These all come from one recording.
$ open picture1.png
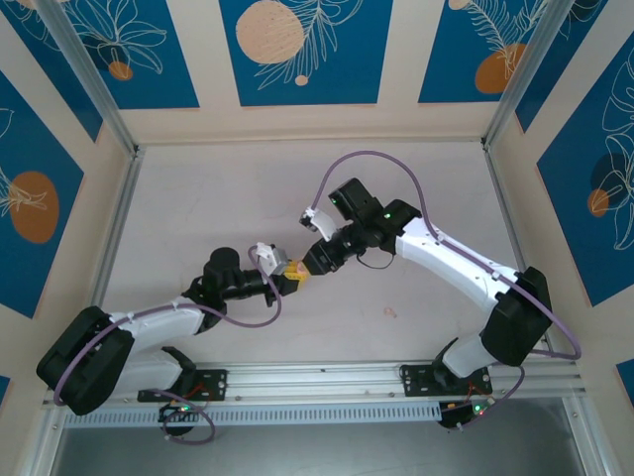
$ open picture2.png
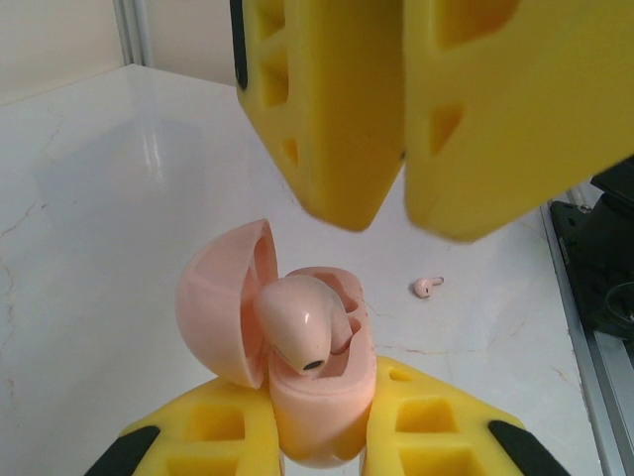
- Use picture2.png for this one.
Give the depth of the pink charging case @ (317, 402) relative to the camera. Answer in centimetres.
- About 6.4 cm.
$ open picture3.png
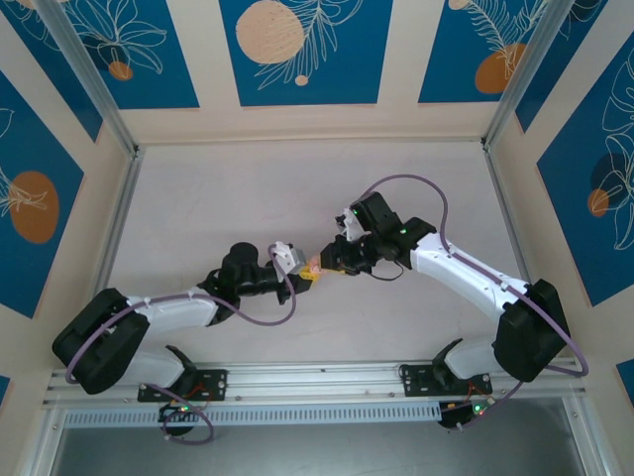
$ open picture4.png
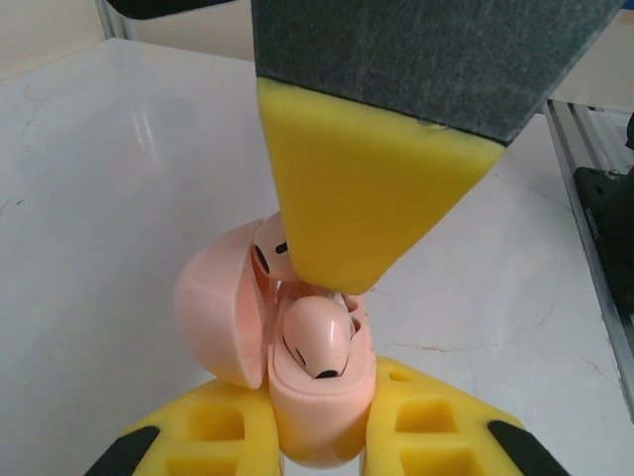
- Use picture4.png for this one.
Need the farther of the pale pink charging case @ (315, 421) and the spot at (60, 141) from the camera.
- I think the spot at (60, 141).
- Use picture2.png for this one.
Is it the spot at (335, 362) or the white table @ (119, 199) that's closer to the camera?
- Closer: the spot at (335, 362)
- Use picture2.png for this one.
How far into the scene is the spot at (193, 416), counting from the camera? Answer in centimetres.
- Estimated at 6.7 cm.
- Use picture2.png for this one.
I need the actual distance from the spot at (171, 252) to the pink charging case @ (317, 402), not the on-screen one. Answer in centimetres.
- Around 29.9 cm, point to point.
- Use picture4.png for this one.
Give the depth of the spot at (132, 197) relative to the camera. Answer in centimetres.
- About 34.9 cm from the camera.
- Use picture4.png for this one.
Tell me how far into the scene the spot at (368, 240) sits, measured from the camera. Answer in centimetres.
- Estimated at 6.3 cm.
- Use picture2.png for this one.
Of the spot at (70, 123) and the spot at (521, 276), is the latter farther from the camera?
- nope
